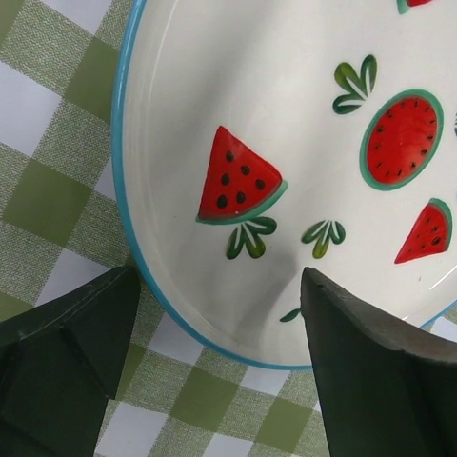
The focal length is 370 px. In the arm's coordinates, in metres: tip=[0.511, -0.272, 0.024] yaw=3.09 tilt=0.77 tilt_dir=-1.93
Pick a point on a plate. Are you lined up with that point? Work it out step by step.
Plate: at (343, 138)
Going straight down, the gripper lands at: (216, 272)
Error right in the image ≈ 0.048 m
Error up in the image ≈ 0.053 m
Image right, in the arm's axes = (cos(yaw), sin(yaw)) = (cos(3.09), sin(3.09)) = (-0.999, 0.052)
Image up, in the arm's axes = (-sin(yaw), cos(yaw)) = (-0.052, -0.999)
Move = error right · image right + error up · image up = 0.048 · (-0.999, 0.052) + 0.053 · (-0.052, -0.999) = (-0.051, -0.050) m
Goal = tip + move = (0.511, -0.272) + (-0.051, -0.050) = (0.460, -0.322) m
Distance to move = √((-0.051)² + (-0.050)²) = 0.071 m
Lined up (within 0.02 m)? 0.071 ≥ 0.02, so no
